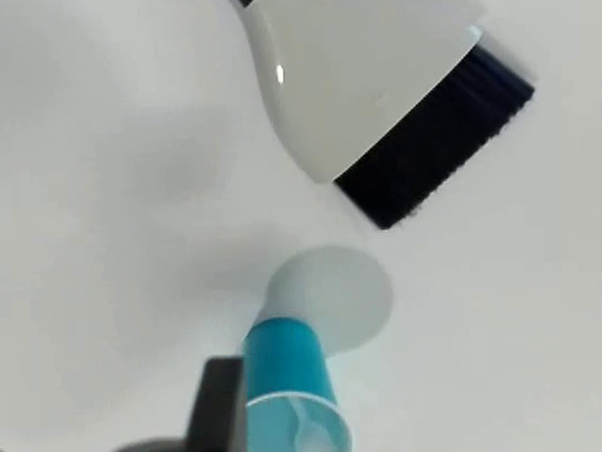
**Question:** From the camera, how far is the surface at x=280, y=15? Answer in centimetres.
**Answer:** ~55.4 centimetres

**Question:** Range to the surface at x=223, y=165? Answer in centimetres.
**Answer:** ~61.2 centimetres

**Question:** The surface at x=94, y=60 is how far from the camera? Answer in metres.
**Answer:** ~0.570 metres

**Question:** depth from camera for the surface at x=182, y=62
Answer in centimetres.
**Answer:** ~57.7 centimetres

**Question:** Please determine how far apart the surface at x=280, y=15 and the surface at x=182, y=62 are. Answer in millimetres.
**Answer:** ~74 millimetres

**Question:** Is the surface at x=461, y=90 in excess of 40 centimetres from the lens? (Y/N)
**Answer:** Y

